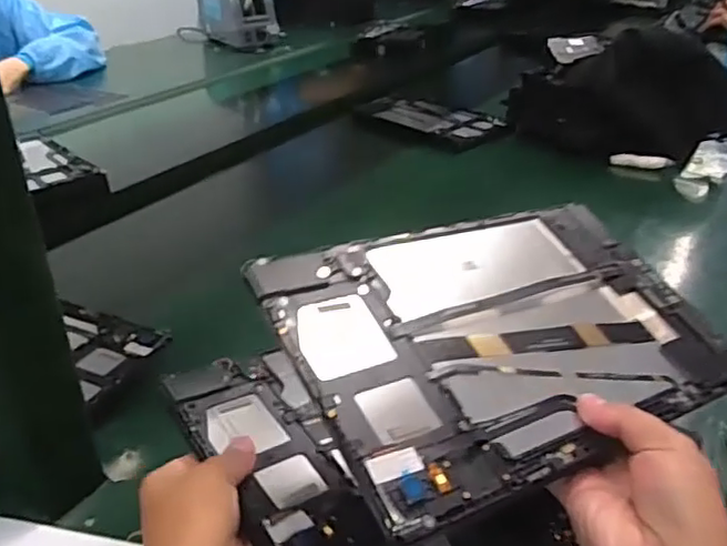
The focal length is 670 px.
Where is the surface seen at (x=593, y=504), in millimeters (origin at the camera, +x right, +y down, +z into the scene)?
(96, 96, 279)

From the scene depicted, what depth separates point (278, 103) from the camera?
1.861 metres

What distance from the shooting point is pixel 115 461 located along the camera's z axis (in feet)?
1.488

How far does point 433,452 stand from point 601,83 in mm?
765

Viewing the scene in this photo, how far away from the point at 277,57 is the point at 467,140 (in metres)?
0.640

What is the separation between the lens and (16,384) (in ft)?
1.196

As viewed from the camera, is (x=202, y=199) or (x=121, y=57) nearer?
(x=202, y=199)

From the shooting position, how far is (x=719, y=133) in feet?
3.089

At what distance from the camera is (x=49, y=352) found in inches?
14.63

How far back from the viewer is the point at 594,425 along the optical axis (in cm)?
30.3

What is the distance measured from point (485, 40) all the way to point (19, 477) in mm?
1815

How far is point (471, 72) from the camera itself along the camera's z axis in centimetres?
199.8

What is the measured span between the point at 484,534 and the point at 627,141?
0.703m

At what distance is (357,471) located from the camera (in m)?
0.260

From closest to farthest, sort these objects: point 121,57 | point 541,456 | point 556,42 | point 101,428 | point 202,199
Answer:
1. point 541,456
2. point 101,428
3. point 202,199
4. point 556,42
5. point 121,57

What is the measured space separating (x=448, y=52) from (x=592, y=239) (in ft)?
5.545

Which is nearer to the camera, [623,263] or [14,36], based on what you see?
[623,263]

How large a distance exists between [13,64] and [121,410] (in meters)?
0.970

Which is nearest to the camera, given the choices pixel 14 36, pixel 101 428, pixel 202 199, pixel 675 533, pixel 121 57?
pixel 675 533

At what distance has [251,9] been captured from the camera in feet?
4.958

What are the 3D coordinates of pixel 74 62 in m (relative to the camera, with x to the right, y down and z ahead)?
(-0.562, -0.409, 1.320)

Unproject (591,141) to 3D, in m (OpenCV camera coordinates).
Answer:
(0.325, -0.187, 0.961)

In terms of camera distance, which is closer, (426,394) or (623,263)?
(426,394)
